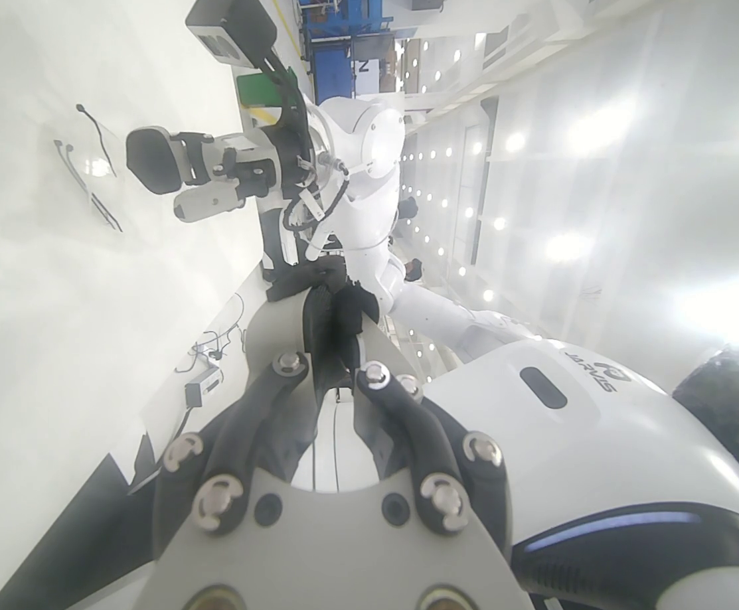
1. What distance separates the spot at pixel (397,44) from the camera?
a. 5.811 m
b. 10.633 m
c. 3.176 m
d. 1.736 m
a.
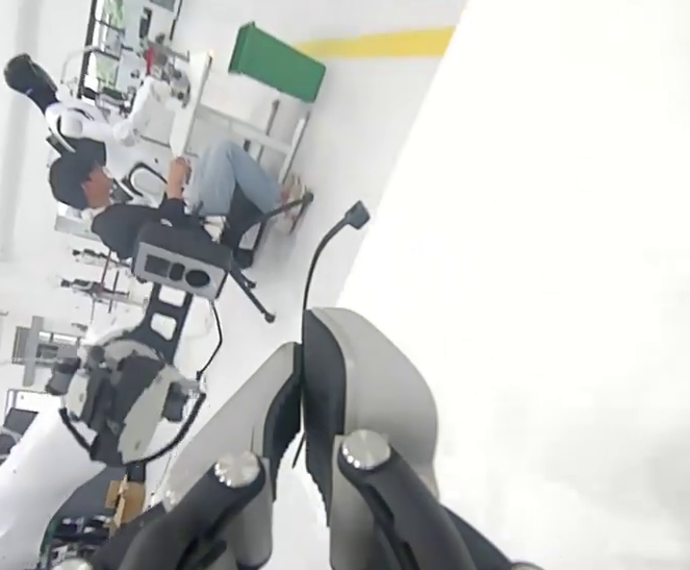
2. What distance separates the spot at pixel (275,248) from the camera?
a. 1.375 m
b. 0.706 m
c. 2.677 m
c.
